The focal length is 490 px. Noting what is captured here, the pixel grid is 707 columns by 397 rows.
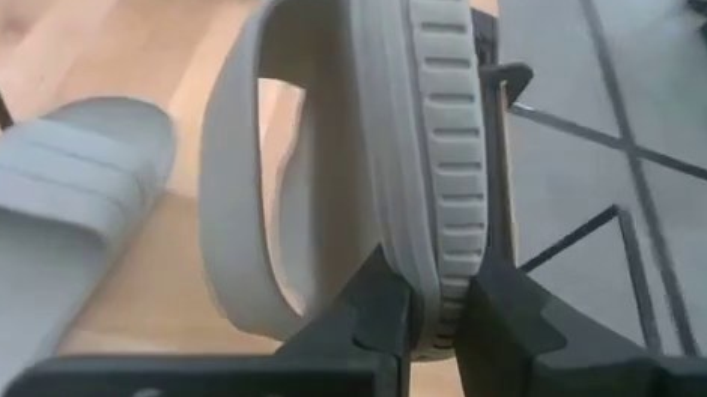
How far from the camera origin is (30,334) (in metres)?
0.28

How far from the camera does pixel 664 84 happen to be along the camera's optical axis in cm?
227.8

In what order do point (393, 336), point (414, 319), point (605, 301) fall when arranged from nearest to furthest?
1. point (393, 336)
2. point (414, 319)
3. point (605, 301)

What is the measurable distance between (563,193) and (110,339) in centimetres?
168.0

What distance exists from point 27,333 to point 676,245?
202.2 centimetres

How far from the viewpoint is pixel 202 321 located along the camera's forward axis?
1.094 ft

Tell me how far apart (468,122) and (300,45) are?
0.267 feet

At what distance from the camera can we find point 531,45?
6.906 feet

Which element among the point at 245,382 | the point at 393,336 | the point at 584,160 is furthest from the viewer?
the point at 584,160

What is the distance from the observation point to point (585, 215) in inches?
67.11

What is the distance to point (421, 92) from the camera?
8.0cm

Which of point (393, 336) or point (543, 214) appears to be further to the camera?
point (543, 214)

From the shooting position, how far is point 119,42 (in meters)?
0.47

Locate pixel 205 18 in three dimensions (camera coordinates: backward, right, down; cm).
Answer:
(-51.7, -15.8, -19.3)

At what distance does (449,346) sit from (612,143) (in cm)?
215.4

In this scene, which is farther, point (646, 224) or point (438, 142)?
point (646, 224)

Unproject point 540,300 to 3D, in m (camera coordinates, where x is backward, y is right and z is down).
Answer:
(-0.073, 0.028, 0.015)

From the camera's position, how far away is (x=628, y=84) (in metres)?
2.18

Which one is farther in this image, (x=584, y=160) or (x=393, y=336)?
(x=584, y=160)

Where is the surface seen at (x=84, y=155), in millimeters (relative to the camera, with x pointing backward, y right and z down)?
(-309, -169, -27)

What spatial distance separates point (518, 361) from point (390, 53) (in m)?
0.05

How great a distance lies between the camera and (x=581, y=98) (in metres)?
2.02

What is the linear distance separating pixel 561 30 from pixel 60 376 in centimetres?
256.2
